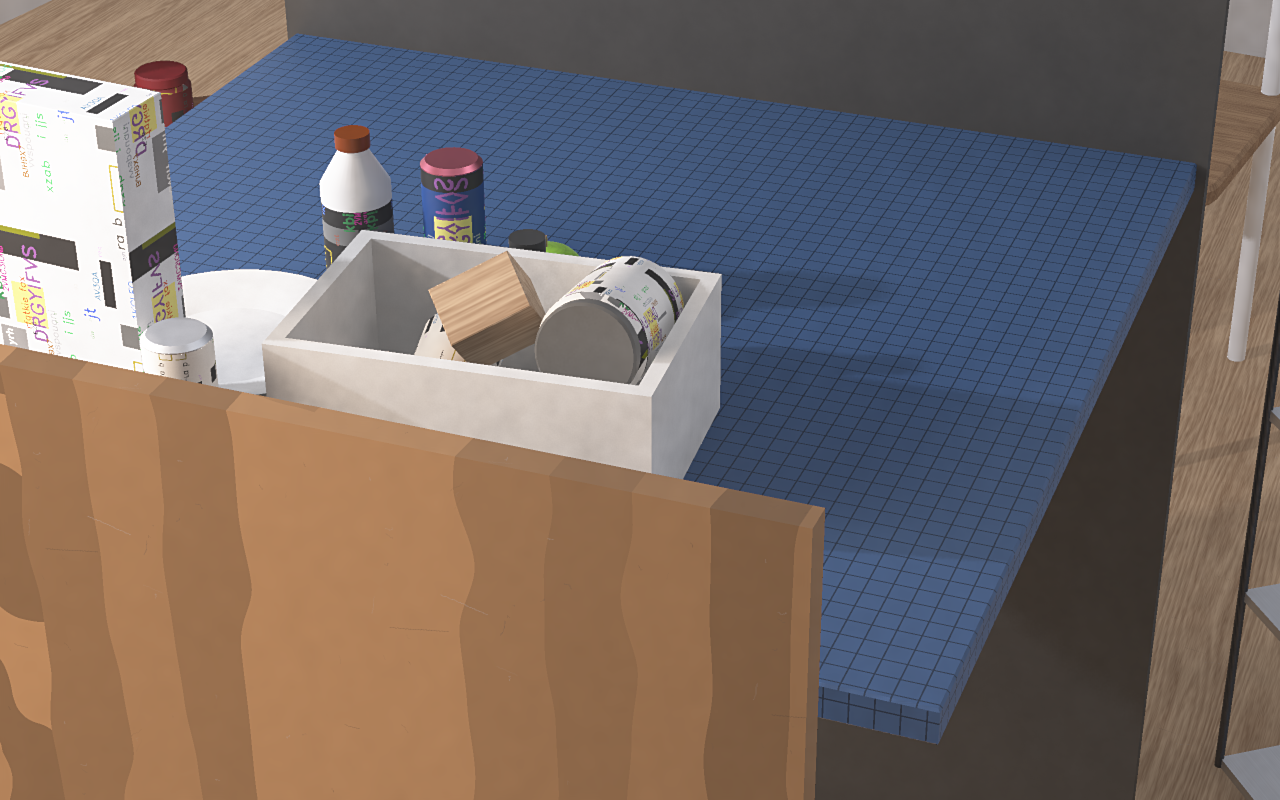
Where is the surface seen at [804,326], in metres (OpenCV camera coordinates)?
(0.140, -0.063, 2.084)

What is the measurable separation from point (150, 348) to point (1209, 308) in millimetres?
2658

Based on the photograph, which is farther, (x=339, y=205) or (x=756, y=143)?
(x=756, y=143)

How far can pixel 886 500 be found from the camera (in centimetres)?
184.2

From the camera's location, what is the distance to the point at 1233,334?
3.92 meters

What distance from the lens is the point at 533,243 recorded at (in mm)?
1963

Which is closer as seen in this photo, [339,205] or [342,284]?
[342,284]

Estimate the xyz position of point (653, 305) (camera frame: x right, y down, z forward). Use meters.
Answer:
(0.010, -0.071, 1.834)

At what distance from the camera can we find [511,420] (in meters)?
1.78

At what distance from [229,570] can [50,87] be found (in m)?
0.61

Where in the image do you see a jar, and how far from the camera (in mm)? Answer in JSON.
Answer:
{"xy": [610, 322], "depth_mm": 1778}

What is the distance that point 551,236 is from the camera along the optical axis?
2.24 meters

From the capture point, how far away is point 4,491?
1.36 m

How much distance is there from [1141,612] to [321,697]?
4.842 ft

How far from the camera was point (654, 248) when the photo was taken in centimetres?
221.7

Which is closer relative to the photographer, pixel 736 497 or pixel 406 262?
pixel 736 497

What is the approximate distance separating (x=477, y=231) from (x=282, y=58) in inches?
24.89

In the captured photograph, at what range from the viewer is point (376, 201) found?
6.822 ft
